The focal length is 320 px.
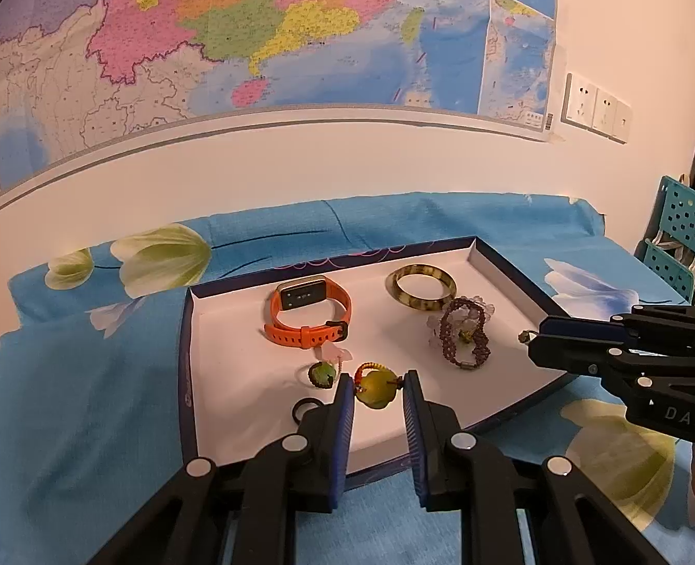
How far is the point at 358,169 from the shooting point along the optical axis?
1.170ft

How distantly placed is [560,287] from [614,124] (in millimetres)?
431

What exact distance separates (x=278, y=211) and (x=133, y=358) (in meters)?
0.21

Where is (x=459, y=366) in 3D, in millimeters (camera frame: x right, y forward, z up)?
(83, 221, -62)

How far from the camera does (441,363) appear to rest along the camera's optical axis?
0.23 m

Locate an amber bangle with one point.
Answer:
[421, 286]

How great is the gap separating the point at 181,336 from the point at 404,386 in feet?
0.55

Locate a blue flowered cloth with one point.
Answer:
(88, 407)

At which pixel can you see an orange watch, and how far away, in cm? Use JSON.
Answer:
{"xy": [311, 314], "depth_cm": 26.8}

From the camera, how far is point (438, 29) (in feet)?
0.89

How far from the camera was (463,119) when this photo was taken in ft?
1.15

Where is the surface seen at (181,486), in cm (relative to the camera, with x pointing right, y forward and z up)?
(-4.2, 5.8, -4.8)

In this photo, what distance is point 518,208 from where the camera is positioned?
427 millimetres

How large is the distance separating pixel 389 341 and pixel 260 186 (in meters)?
0.22

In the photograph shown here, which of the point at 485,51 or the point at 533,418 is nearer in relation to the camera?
the point at 533,418

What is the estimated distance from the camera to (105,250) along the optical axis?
0.29m

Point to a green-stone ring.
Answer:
(374, 389)

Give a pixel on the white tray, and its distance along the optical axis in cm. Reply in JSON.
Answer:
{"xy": [191, 387], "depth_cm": 18.2}

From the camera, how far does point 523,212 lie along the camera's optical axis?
0.43m

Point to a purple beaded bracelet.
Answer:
(464, 332)

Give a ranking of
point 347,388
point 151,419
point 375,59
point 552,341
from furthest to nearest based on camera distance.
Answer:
1. point 375,59
2. point 151,419
3. point 552,341
4. point 347,388

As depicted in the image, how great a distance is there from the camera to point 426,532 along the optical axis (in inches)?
5.03

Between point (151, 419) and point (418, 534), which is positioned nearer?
point (418, 534)
